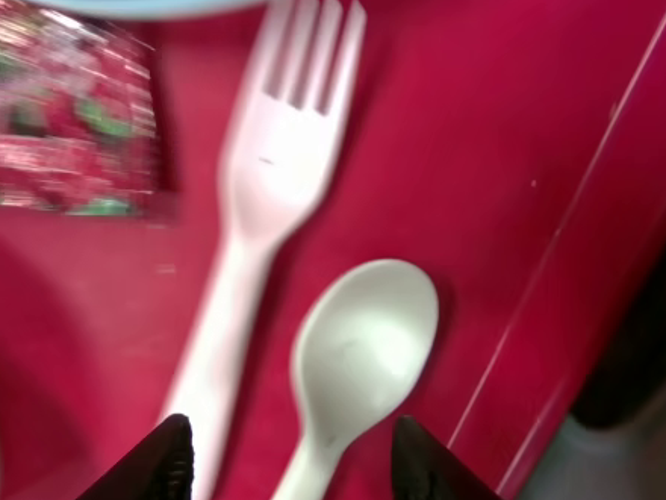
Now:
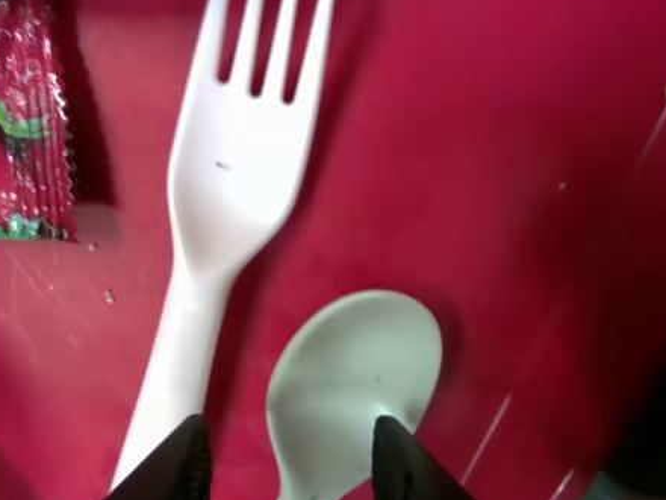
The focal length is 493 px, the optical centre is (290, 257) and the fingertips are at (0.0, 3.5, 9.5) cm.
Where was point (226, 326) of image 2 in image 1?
[266, 289]
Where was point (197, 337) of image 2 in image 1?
[241, 297]
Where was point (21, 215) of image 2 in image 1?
[109, 197]
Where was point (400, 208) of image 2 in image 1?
[407, 195]
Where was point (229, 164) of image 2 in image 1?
[273, 160]
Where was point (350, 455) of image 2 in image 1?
[363, 401]
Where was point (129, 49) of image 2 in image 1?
[202, 74]
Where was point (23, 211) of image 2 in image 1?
[110, 193]
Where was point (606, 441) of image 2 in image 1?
[569, 391]
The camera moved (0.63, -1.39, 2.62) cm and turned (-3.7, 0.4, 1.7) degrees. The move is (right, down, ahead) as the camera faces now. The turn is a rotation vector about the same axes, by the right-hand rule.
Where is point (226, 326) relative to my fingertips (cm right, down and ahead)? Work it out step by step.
Match in image 1: (266, 289)
Lens distortion: small
Corrected for the turn = (266, 289) rotated by (3.7, -0.4, -1.7) degrees = (263, 258)
Shift in y = 258 - 326 = -68 px
Pixels from centre = 258 - 257 = 1 px
Depth = (focal length · move down - pixels from centre · move ahead) / shift = (493 · (-1.39) - 1 · 2.62) / (-68) = (-685.27 - 2.62) / (-68) = -687.89 / (-68) = 10.1 cm
Right of the camera = (x - centre x) · depth / focal length = (226 - 290) · 10.1 / 493 = -1.3 cm
Down from the camera = (y - centre y) · depth / focal length = (326 - 257) · 10.1 / 493 = 1.4 cm
Offset = (right, down, depth) - fingertips = (-1.3, 1.4, 10.1) - (0.0, 3.5, 9.5) = (-1.3, -2.1, 0.6) cm
Is that point where the fingertips would close? maybe
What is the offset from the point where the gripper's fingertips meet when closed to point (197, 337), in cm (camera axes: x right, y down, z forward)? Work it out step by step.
Match in image 1: (241, 297)
Lens distortion: small
Corrected for the turn = (241, 297) rotated by (3.7, -0.4, -1.7) degrees = (238, 267)
Shift in y = 267 - 337 = -70 px
Pixels from centre = 267 - 257 = 10 px
Depth = (focal length · move down - pixels from centre · move ahead) / shift = (493 · (-1.39) - 10 · 2.62) / (-70) = (-685.27 - 26.2) / (-70) = -711.47 / (-70) = 10.2 cm
Right of the camera = (x - centre x) · depth / focal length = (197 - 290) · 10.2 / 493 = -1.9 cm
Down from the camera = (y - centre y) · depth / focal length = (337 - 257) · 10.2 / 493 = 1.7 cm
Offset = (right, down, depth) - fingertips = (-1.9, 1.7, 10.2) - (0.0, 3.5, 9.5) = (-1.9, -1.8, 0.7) cm
Is that point where the fingertips would close? maybe
